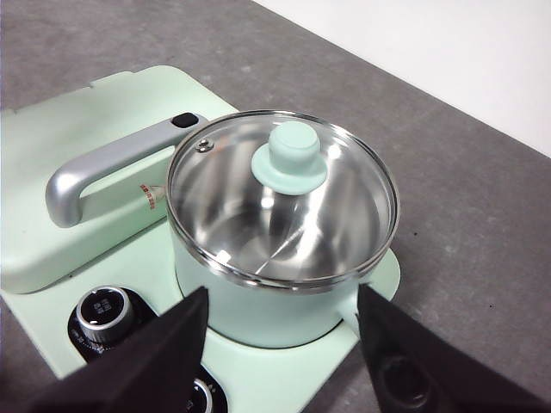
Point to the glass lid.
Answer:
[284, 202]

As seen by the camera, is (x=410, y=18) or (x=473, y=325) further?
(x=410, y=18)

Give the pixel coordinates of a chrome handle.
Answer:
(103, 168)

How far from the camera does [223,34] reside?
702mm

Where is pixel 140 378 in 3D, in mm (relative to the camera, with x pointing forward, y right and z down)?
(76, -28, 34)

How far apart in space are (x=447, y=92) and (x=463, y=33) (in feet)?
0.303

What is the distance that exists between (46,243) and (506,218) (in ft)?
1.609

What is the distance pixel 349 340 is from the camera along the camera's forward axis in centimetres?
29.0

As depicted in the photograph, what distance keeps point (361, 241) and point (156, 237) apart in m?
0.171

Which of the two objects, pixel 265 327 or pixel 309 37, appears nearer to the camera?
pixel 265 327

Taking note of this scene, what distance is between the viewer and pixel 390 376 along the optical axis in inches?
3.67

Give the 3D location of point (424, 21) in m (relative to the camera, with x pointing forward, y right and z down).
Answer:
(0.616, 0.224, -0.290)

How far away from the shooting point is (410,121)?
23.51 inches

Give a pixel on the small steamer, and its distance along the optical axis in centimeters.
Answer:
(267, 301), 22.4 centimeters

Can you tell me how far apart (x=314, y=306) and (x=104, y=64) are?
20.88 inches

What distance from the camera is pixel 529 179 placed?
542mm

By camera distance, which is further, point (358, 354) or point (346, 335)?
point (358, 354)

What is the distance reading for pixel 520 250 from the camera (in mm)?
449

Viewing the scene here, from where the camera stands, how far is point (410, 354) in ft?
0.266

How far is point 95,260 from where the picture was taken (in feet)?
0.992
